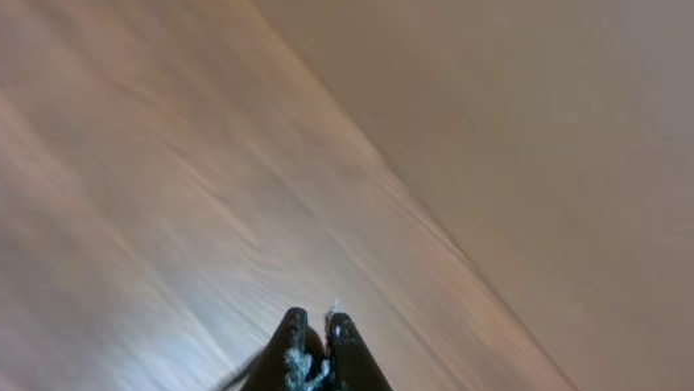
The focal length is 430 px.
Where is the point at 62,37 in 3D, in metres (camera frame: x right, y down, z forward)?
(-0.356, -0.198, 0.510)

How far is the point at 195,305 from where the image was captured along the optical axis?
0.511 m

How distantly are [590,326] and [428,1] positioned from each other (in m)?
0.532

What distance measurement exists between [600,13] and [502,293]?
0.481 meters

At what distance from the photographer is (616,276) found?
581 mm

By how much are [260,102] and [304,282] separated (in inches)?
10.53

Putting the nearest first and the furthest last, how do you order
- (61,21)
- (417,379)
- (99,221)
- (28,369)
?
(28,369) → (99,221) → (61,21) → (417,379)

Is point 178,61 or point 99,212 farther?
point 178,61

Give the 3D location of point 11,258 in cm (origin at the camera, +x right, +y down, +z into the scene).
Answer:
(-35.3, 6.6, 43.2)

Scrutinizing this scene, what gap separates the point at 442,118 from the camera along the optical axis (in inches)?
23.25

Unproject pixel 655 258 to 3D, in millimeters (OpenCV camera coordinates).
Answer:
(369, 75, 530)

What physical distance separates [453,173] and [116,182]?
456 millimetres

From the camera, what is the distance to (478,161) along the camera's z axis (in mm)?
599

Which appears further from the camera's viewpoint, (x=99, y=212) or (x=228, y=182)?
(x=228, y=182)

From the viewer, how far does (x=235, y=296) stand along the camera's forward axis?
1.764ft

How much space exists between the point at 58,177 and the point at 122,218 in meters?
0.083

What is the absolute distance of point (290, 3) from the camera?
626 mm

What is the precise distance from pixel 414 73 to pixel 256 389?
0.555 metres

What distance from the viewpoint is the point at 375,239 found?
0.663 m

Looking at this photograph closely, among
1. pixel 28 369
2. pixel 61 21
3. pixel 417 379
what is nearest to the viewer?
pixel 28 369

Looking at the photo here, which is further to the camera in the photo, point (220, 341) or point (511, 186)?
point (511, 186)

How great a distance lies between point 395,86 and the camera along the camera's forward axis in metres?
0.605

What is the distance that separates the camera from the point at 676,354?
0.603 meters
